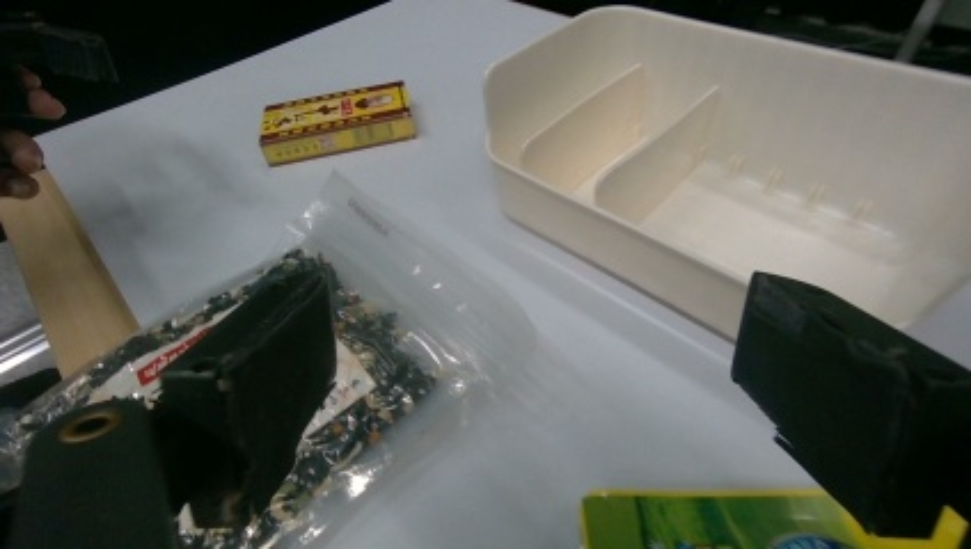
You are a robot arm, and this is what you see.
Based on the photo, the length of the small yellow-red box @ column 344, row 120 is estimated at 11.9 centimeters.
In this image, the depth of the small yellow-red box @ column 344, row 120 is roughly 39.3 centimeters.
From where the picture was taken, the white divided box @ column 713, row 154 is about 33.1 centimeters away.
